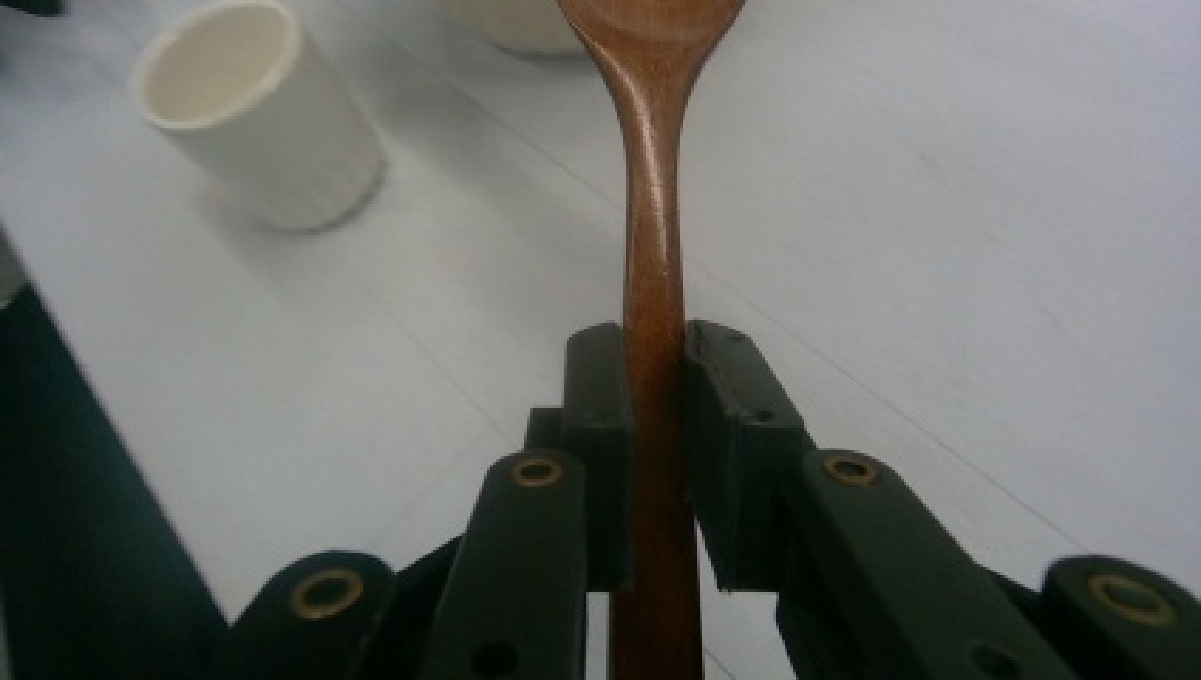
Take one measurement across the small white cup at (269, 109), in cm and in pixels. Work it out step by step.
Physical span: about 5.7 cm
Endpoints: (209, 169), (322, 57)
Span in the image = sqrt((322 - 209)^2 + (169 - 57)^2) = 159 px
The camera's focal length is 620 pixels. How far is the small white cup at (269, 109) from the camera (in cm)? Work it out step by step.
Distance = focal length * physical span / span in the image = 620 * 5.7 / 159 = 22.2 cm
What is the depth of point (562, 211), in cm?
24.6
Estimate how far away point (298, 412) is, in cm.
23.2
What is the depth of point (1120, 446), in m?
0.178
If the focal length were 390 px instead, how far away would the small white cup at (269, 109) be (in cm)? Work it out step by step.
Distance = focal length * physical span / span in the image = 390 * 5.7 / 159 = 14.0 cm
